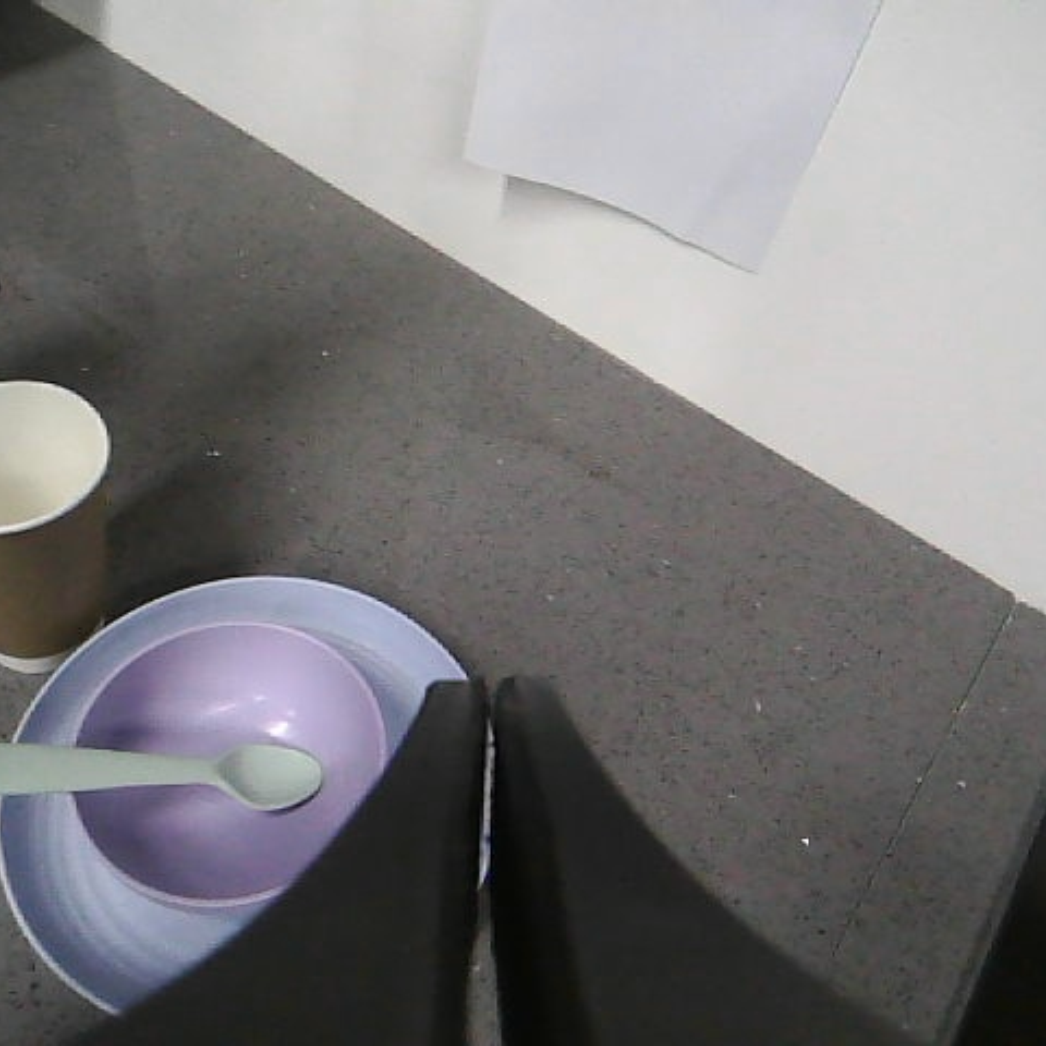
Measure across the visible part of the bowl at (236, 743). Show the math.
Physical size ≈ 12.5 cm
Opposite edges: (113, 867), (330, 650)
Size in pixels = √((330 − 113)² + (867 − 650)²) = 307 px
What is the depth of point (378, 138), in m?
0.782
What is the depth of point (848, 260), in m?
0.614
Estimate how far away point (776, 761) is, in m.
0.560
